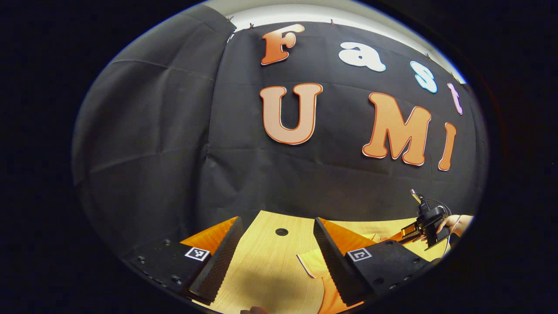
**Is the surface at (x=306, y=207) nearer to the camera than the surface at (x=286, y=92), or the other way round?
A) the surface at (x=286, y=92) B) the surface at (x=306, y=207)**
A

